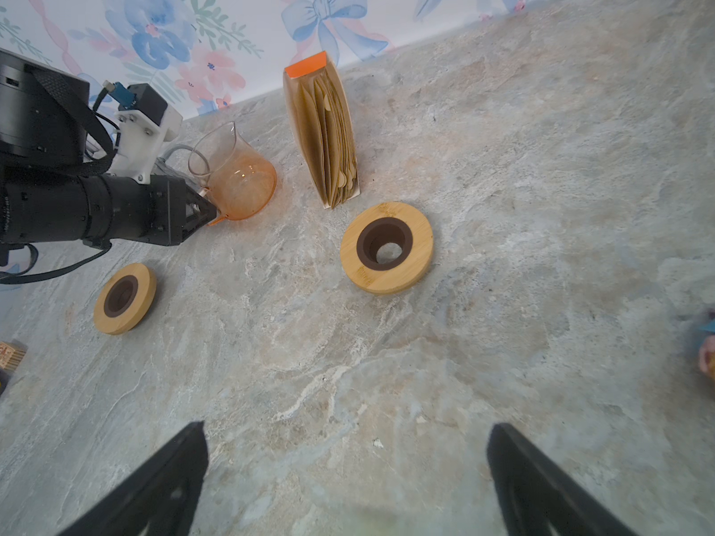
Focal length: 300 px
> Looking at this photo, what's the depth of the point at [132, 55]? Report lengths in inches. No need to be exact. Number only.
22
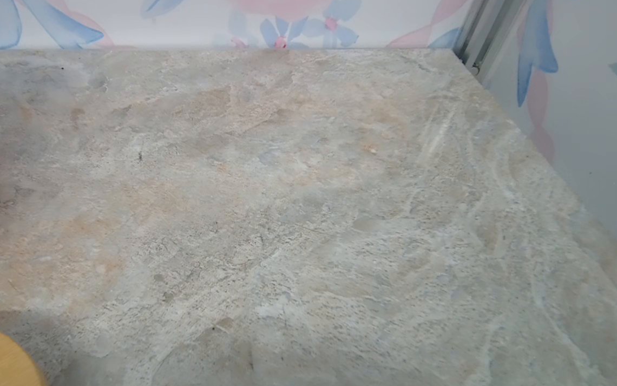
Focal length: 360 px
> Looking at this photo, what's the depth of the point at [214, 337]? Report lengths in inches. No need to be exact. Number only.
7
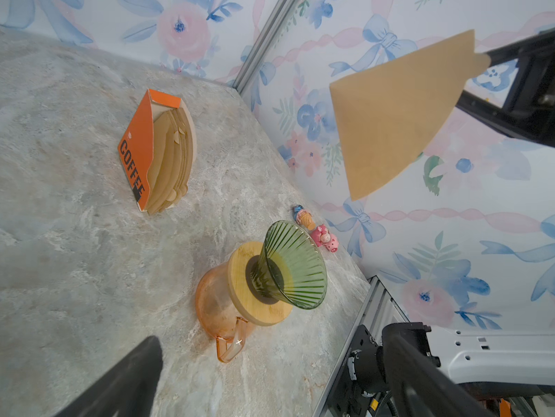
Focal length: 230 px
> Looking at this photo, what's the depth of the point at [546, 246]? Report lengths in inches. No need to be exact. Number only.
19
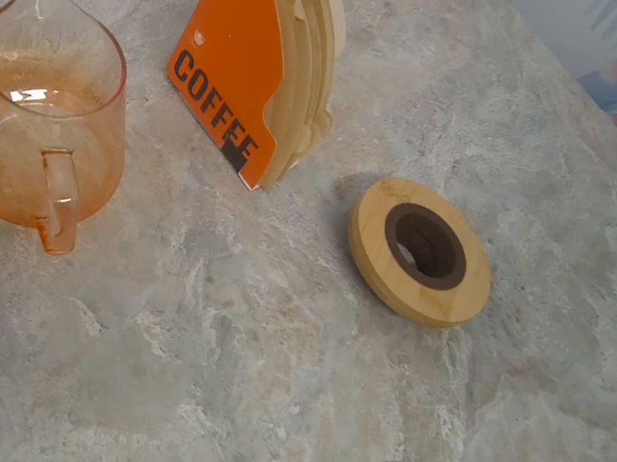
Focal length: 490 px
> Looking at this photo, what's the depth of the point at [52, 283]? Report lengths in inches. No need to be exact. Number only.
10
